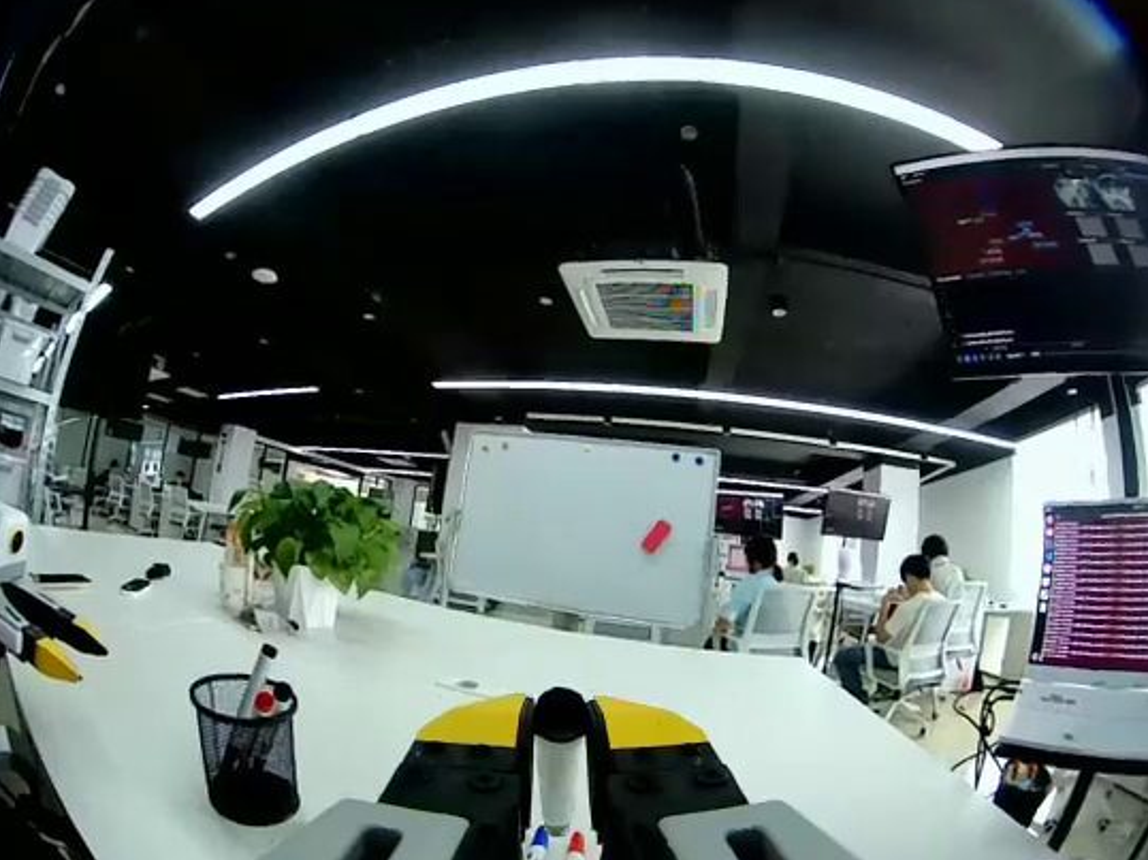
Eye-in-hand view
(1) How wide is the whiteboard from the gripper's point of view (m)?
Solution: ~0.585 metres
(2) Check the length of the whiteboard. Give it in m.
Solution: ~0.884 metres
